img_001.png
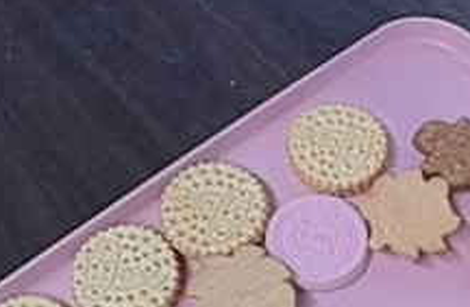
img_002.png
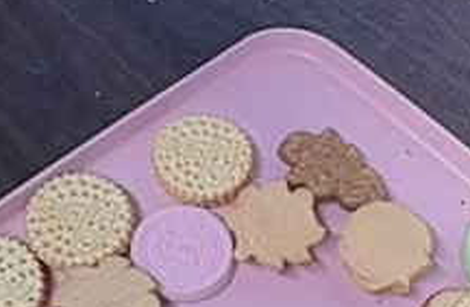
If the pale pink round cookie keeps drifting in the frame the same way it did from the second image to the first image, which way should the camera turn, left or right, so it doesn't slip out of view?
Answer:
right
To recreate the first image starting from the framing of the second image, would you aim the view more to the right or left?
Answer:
left
